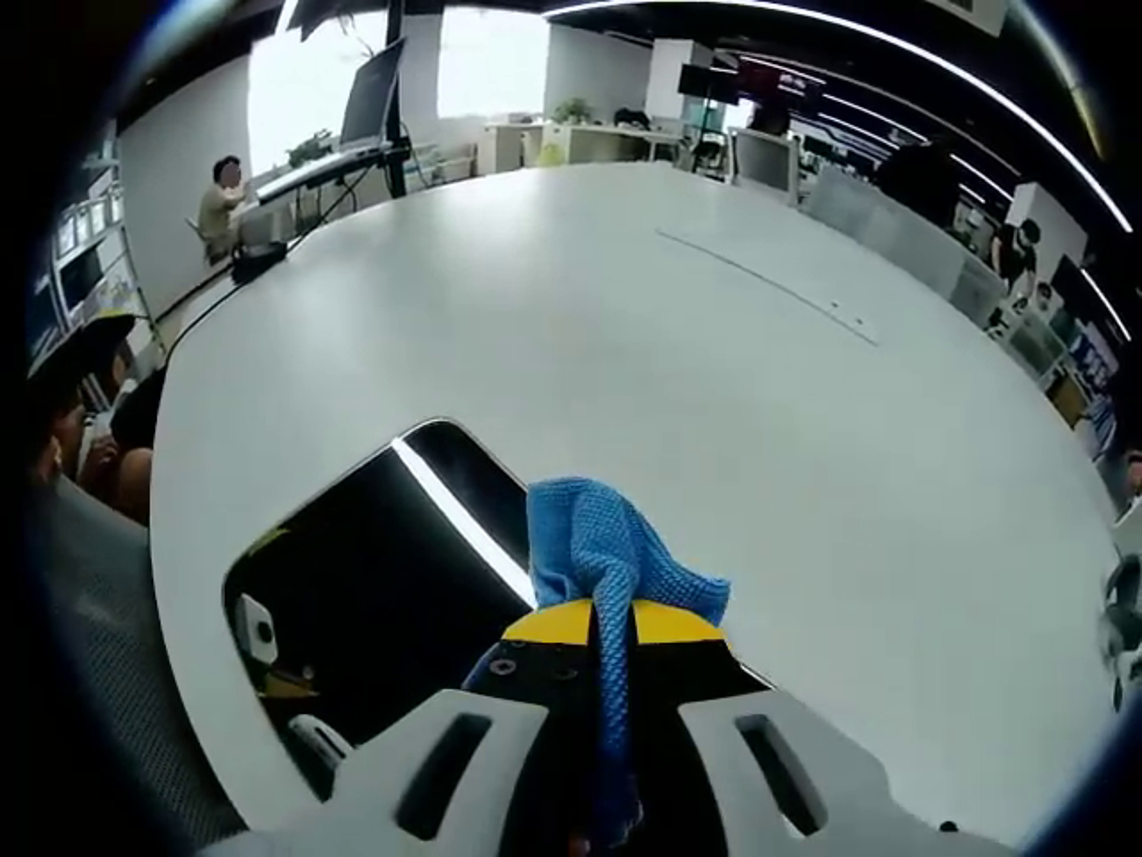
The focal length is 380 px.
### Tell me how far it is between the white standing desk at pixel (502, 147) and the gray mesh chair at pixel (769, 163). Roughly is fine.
335 centimetres

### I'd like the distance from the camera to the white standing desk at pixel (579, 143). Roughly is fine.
294 centimetres

